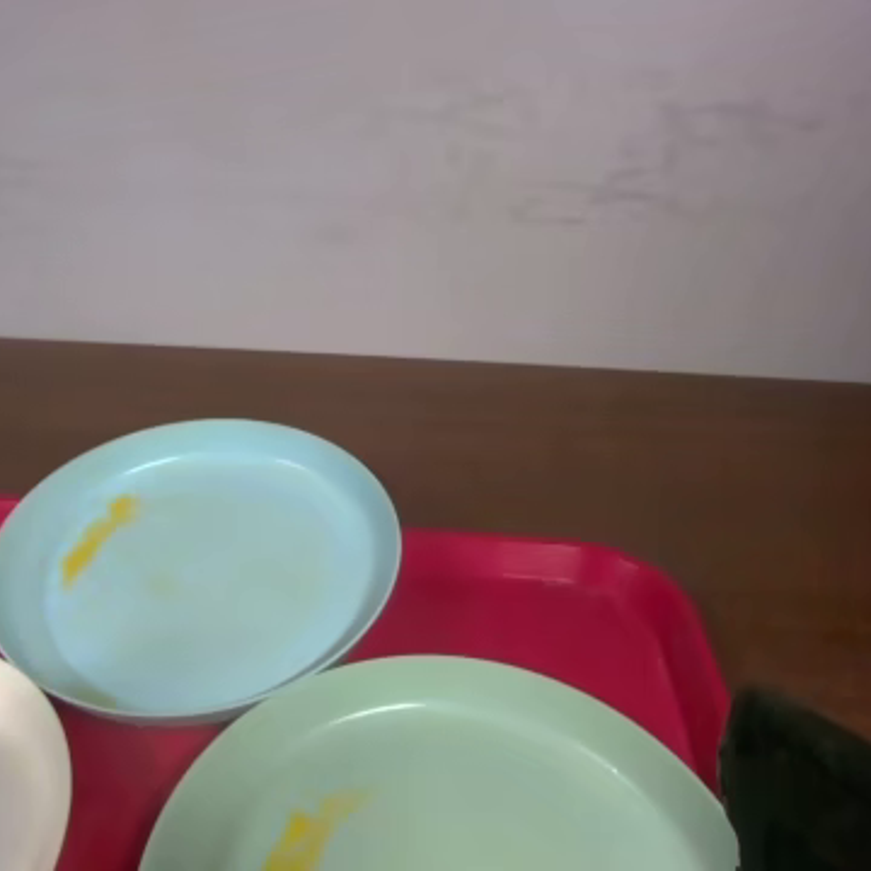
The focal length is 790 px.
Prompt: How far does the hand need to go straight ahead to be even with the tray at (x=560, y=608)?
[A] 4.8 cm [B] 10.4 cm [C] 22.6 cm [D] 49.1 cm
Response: C

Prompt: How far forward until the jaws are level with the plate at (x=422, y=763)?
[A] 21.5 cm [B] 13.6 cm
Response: B

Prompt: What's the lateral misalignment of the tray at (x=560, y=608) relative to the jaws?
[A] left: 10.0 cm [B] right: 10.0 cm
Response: B

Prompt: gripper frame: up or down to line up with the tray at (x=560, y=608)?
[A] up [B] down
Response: B

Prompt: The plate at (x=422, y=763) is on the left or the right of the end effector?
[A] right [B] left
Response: A

